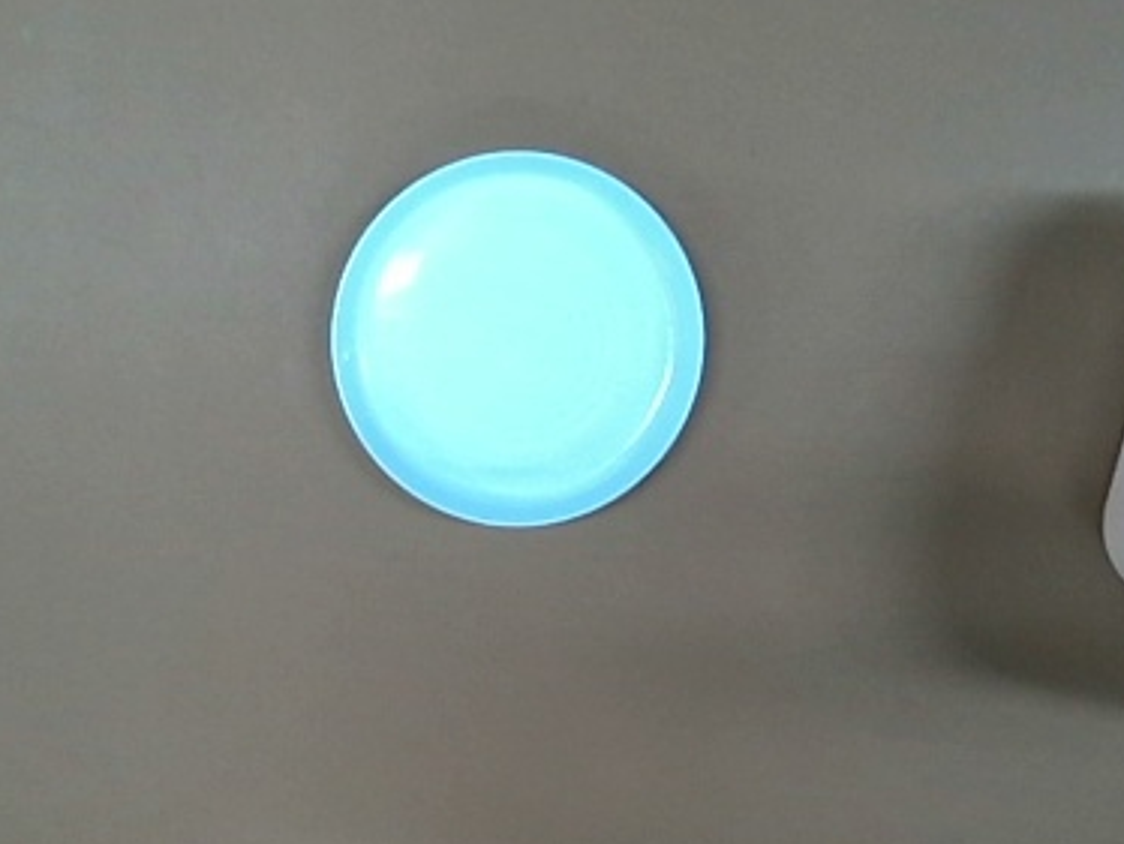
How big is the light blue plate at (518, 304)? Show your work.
Actual size ≈ 18.4 cm
Edge pixels: (516, 154), (516, 524)
Size in pixels = 524 - 154 = 370 px
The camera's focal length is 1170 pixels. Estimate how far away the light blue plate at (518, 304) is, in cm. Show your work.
Depth = focal length · actual size / size in pixels = 1170 · 18.4 / 370 = 58.2 cm
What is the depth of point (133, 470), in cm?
61.4
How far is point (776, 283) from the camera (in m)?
0.595
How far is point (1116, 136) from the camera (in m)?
0.581
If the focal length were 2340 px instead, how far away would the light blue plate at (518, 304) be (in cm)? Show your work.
Depth = focal length · actual size / size in pixels = 2340 · 18.4 / 370 = 116.4 cm
